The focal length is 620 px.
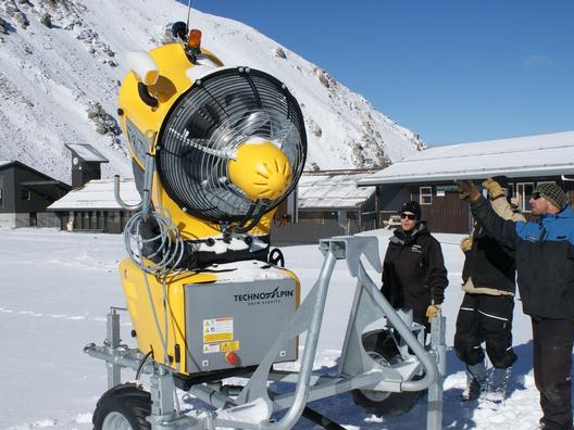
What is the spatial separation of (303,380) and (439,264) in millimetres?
2900

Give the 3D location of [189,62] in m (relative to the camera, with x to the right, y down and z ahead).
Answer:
(-0.64, -1.00, 4.10)

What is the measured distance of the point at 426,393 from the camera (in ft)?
18.6

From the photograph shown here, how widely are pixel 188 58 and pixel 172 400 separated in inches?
86.2

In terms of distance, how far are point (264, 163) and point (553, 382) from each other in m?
2.71

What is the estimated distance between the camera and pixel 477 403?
5.48 metres

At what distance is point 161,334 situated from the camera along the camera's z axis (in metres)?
3.58

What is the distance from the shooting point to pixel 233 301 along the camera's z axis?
3596 millimetres

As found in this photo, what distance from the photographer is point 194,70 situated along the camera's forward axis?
396cm

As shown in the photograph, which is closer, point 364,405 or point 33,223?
point 364,405

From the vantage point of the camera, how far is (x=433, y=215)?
26.1 metres

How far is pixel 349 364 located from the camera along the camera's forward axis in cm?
369

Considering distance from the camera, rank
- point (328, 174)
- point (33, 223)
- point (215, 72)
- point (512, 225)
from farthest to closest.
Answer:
point (33, 223) → point (328, 174) → point (512, 225) → point (215, 72)

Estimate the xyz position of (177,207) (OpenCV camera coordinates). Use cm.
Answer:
(-68, -4, 389)

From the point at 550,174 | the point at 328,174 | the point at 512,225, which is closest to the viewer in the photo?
the point at 512,225

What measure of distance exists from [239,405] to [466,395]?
9.85ft

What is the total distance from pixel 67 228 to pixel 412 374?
41.1m

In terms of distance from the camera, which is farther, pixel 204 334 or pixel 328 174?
pixel 328 174

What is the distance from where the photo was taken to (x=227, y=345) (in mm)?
3613

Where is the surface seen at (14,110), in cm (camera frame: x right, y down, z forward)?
(-3022, -1164, 6904)

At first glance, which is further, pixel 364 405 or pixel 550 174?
pixel 550 174

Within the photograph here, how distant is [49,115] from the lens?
7094 cm

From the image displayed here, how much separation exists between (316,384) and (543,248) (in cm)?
204
